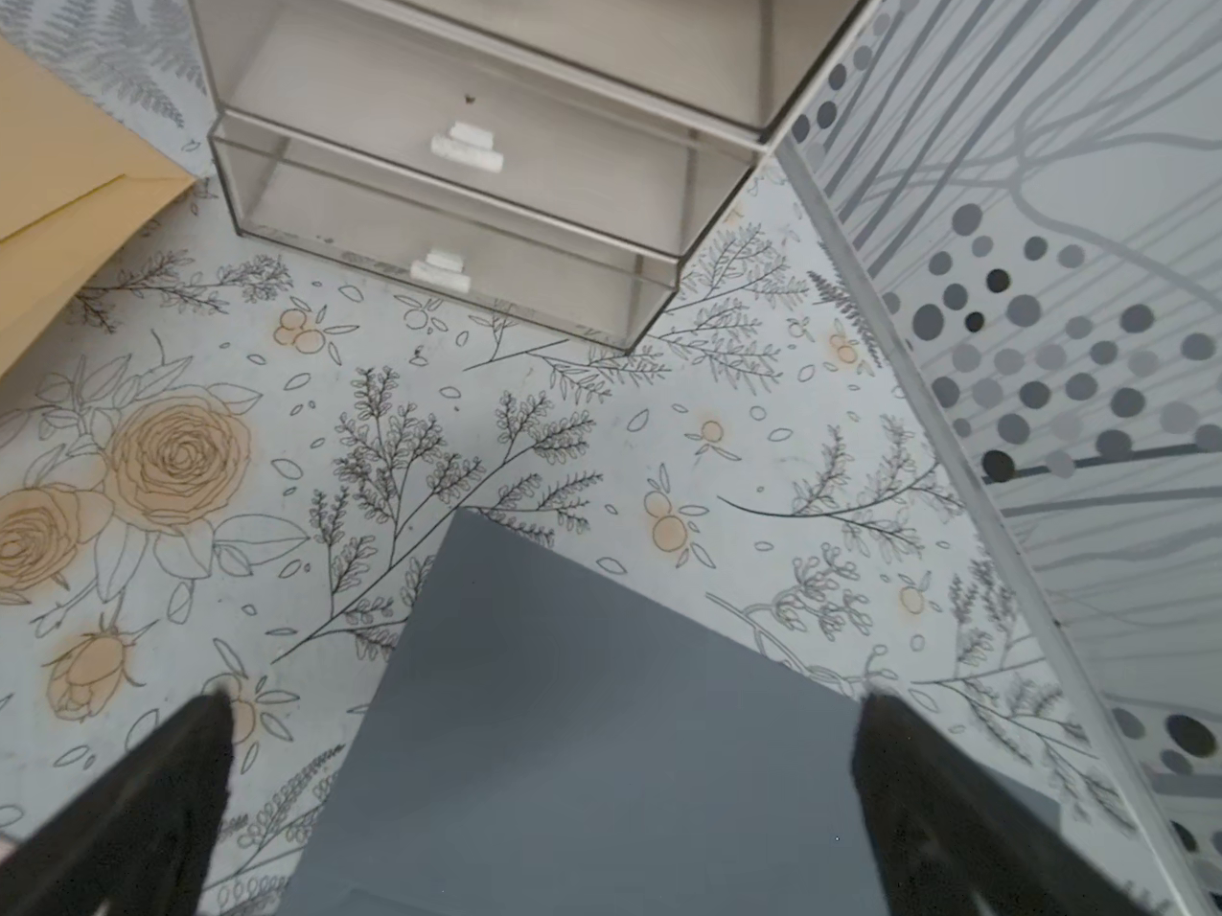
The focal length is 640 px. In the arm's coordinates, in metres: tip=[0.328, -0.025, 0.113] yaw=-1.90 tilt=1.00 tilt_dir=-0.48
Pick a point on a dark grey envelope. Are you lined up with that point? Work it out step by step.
Dark grey envelope: pixel (589, 816)
Where the gripper would land if it went straight down: (467, 747)
Offset right in the picture: about 0.036 m
Offset up in the picture: about -0.015 m
Picture right, in the arm's axes = (cos(yaw), sin(yaw)) = (cos(-1.90), sin(-1.90)) = (-0.323, -0.946)
Picture up, in the arm's axes = (-sin(yaw), cos(yaw)) = (0.946, -0.323)
Move = offset right * picture right + offset up * picture up = 0.036 * (-0.323, -0.946) + (-0.015) * (0.946, -0.323) = (-0.026, -0.029) m
Goal = tip + move = (0.328, -0.025) + (-0.026, -0.029) = (0.302, -0.054) m
Length of the move = sqrt((-0.026)^2 + (-0.029)^2) = 0.039 m
Lined up (within 0.02 m)? 0.039 >= 0.02, so no
